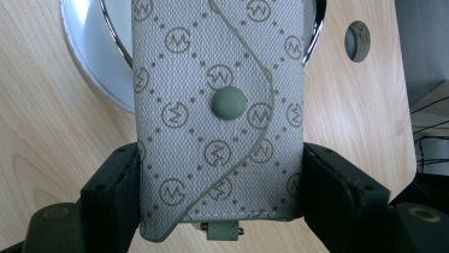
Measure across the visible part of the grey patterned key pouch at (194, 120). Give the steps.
Physical size ≈ 5.3 cm
Opposite edges: (137, 120), (301, 120)
Size in the image = 301 - 137 = 164 px
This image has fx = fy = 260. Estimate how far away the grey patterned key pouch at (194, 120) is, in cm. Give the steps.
Depth = focal length × physical size / size in the image = 260 × 5.3 / 164 = 8.4 cm
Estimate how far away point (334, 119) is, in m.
0.32
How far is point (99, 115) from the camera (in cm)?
20.6
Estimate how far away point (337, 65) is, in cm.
31.2
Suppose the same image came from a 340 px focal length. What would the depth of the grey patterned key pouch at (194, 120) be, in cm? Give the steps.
Depth = focal length × physical size / size in the image = 340 × 5.3 / 164 = 11.0 cm
